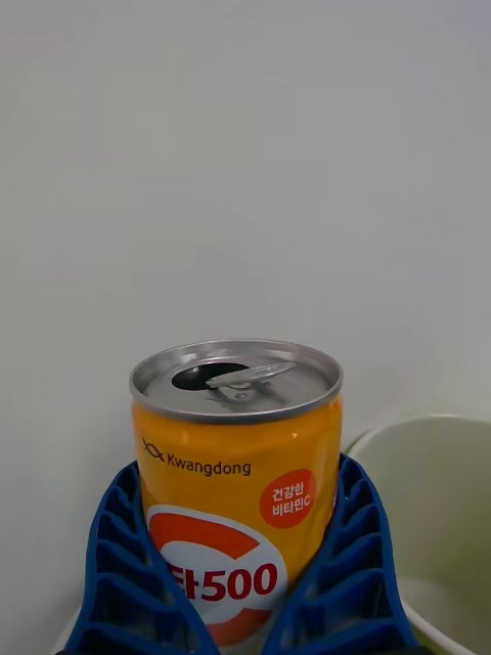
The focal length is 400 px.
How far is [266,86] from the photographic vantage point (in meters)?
0.211

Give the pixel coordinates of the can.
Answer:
(238, 462)

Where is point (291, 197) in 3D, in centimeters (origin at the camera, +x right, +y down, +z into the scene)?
(2.8, -7.8, 23.7)

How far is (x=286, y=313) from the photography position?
0.264 m

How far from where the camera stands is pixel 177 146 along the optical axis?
0.198m

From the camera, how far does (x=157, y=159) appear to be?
19.5 centimetres

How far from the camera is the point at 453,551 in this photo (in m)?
0.395

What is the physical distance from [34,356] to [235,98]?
0.164 m

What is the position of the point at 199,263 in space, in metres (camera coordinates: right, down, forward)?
(-0.024, -0.036, 0.221)

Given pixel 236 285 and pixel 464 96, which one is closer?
pixel 236 285

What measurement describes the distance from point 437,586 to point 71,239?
45.2 cm

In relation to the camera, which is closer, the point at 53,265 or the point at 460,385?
the point at 53,265

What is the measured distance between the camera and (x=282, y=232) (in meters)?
0.241

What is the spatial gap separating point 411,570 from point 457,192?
1.166 ft

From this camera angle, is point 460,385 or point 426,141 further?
point 460,385

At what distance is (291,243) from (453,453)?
0.886ft

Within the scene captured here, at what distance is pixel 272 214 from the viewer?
0.234 m

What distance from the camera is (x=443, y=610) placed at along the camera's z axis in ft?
1.255
